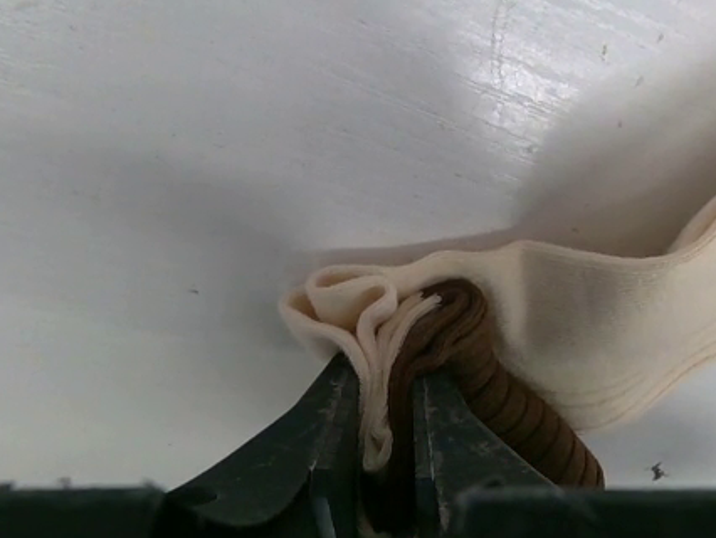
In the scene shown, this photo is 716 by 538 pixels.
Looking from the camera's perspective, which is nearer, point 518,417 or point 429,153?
point 429,153

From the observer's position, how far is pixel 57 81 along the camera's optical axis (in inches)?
4.26

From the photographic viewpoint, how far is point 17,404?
155 mm

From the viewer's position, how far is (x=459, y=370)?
141mm

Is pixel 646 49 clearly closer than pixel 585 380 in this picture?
Yes

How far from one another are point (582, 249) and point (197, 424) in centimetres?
10.4

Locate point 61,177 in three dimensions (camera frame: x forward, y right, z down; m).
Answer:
(0.119, -0.051, -0.016)

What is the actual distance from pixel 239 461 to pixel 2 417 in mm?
96

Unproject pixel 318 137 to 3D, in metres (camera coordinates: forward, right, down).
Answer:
(0.120, -0.007, -0.024)

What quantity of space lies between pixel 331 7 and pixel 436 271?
2.28 inches

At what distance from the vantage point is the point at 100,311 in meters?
0.140

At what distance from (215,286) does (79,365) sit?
1.48 inches

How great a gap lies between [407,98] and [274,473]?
0.224 feet

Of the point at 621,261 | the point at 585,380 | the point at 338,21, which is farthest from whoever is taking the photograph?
the point at 585,380

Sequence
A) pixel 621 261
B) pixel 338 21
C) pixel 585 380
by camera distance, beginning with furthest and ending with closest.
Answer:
pixel 585 380 > pixel 621 261 > pixel 338 21

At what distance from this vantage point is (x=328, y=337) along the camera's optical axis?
0.140 metres

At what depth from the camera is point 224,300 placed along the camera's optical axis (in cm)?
14.2

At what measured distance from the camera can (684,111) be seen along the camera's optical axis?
0.412 ft

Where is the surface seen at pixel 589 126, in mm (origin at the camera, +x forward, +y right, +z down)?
(126, 45, -28)

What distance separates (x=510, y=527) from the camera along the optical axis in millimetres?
32

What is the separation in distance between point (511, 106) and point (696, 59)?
3.6cm

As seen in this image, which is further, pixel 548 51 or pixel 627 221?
pixel 627 221

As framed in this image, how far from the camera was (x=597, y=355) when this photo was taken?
154 millimetres
